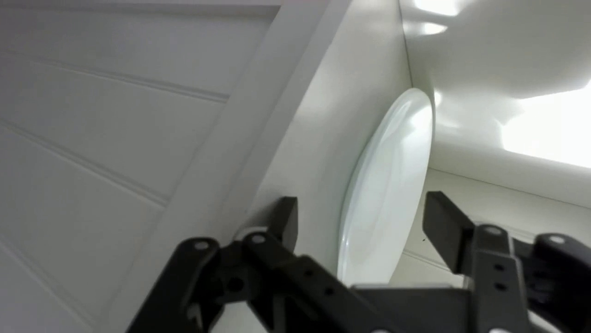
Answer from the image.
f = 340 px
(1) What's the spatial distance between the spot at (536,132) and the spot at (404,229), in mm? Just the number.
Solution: 133
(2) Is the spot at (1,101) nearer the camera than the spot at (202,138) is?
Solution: nope
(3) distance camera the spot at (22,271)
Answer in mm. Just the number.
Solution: 204
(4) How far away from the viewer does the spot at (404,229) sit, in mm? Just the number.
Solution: 315
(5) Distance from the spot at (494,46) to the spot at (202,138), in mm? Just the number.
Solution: 189
